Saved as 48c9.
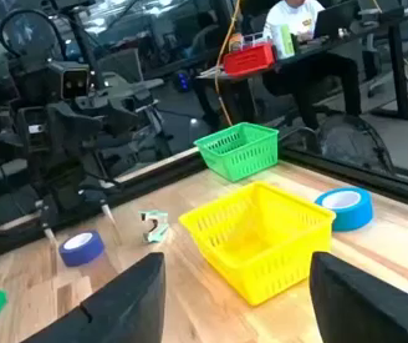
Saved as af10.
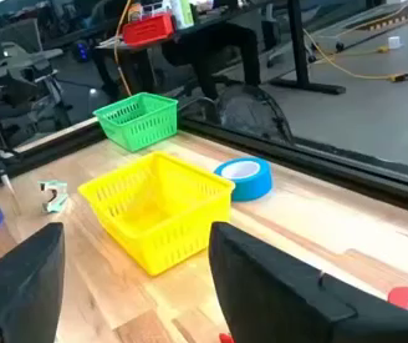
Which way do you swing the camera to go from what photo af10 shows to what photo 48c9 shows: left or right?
left
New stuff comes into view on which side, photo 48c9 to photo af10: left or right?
right
